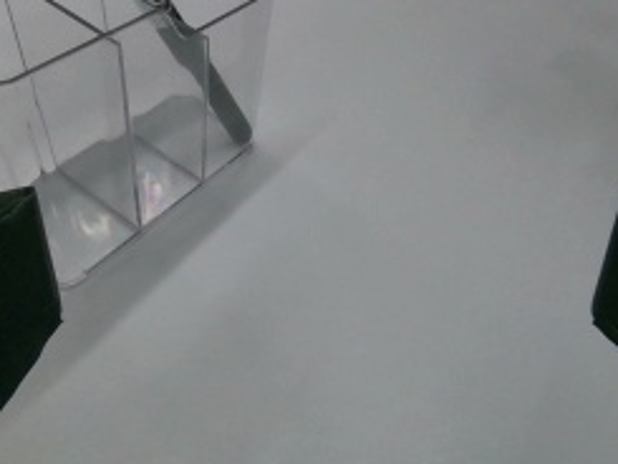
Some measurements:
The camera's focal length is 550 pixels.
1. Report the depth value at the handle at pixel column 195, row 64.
208 mm
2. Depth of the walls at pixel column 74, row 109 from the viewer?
168 mm
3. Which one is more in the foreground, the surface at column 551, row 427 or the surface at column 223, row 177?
The surface at column 551, row 427
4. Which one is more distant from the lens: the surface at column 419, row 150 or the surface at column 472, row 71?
The surface at column 472, row 71
